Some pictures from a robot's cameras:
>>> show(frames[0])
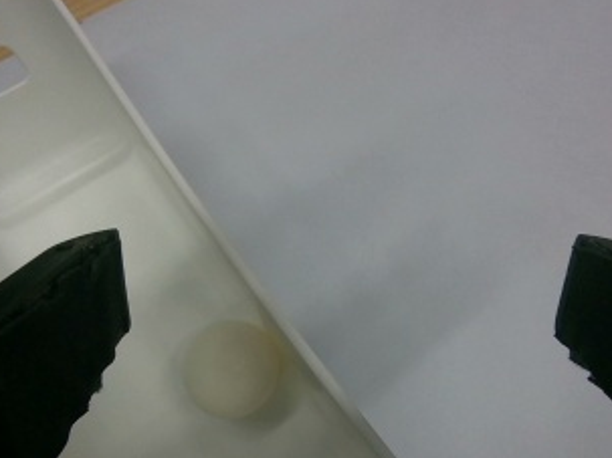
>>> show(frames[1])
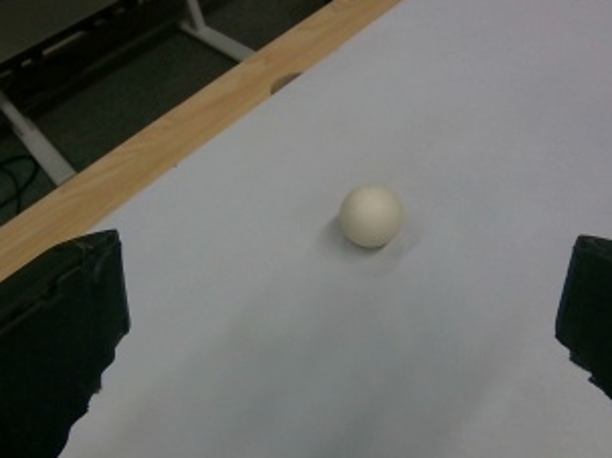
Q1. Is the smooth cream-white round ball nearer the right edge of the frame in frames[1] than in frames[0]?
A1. yes

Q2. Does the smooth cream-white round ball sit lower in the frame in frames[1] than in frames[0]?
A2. no

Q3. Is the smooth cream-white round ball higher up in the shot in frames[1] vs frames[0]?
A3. yes

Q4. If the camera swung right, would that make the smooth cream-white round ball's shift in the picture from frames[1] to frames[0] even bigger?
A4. yes

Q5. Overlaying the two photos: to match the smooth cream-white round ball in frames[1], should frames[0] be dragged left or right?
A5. right

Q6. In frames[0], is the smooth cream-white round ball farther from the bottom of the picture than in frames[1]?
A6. no

